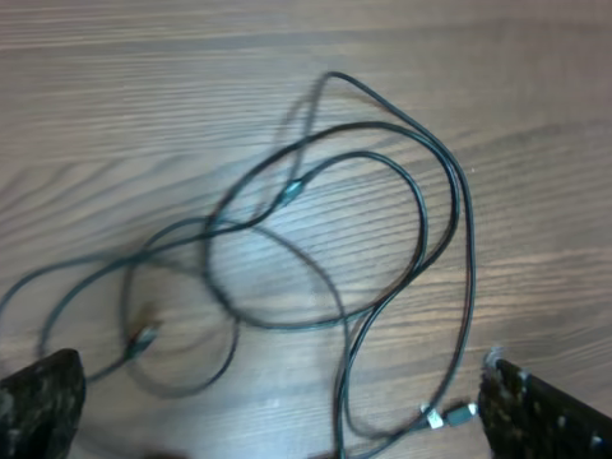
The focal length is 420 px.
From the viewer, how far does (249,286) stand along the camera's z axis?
326 mm

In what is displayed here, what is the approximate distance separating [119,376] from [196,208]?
0.14 meters

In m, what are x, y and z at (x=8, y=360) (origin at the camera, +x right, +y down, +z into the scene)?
(-0.215, 0.095, 0.287)

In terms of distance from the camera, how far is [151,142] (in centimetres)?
31.5

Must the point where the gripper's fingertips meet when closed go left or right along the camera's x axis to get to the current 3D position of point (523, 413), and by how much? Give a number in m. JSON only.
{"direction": "right", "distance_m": 0.047}

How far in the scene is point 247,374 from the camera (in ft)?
1.06

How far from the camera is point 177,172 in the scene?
0.32m

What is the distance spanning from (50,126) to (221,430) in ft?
0.87

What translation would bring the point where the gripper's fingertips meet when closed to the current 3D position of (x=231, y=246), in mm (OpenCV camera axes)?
(-54, -20, 230)

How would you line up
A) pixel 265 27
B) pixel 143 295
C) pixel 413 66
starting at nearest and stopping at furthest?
pixel 143 295, pixel 265 27, pixel 413 66

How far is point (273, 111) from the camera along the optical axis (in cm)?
33.7

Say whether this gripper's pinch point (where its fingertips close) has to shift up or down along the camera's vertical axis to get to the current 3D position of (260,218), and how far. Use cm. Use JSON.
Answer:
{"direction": "up", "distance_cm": 4.2}

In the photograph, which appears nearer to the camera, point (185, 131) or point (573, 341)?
point (185, 131)

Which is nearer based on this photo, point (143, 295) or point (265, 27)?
point (143, 295)

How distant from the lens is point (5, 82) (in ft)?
0.97

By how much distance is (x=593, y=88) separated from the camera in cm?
40.2

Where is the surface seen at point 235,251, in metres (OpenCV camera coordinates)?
(-0.056, 0.018, 0.325)

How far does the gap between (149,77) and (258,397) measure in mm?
265

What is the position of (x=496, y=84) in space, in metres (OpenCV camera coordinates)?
(0.172, -0.131, 0.380)

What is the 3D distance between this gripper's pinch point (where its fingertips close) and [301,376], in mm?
252

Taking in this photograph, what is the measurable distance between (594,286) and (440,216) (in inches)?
6.60

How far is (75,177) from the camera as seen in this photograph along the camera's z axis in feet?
0.99

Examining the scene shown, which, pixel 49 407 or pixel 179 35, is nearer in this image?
pixel 49 407

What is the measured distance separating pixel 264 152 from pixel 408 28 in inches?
6.71

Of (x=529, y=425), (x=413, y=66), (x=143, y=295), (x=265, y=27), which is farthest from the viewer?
(x=413, y=66)

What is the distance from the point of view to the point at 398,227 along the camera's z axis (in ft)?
1.16

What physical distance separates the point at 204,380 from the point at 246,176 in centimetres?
16.3
